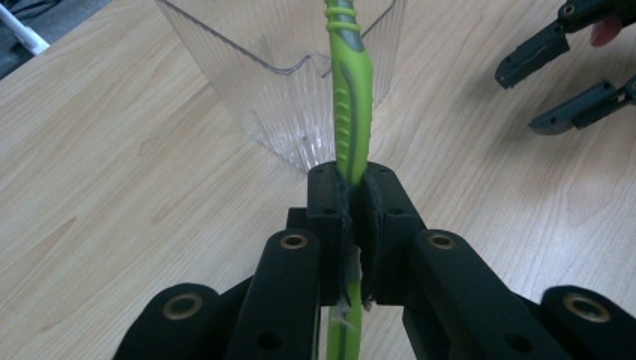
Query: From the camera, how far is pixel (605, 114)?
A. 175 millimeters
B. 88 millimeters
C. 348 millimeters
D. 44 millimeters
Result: A
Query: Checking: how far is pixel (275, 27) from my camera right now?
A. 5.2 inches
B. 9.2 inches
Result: B
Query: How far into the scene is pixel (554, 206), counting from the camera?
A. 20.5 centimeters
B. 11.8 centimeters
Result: A
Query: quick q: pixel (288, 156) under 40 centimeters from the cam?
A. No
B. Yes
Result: B
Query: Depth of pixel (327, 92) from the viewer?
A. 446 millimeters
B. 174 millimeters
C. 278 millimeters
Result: B
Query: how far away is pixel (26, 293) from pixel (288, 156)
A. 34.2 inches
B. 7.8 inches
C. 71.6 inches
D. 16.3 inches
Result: B
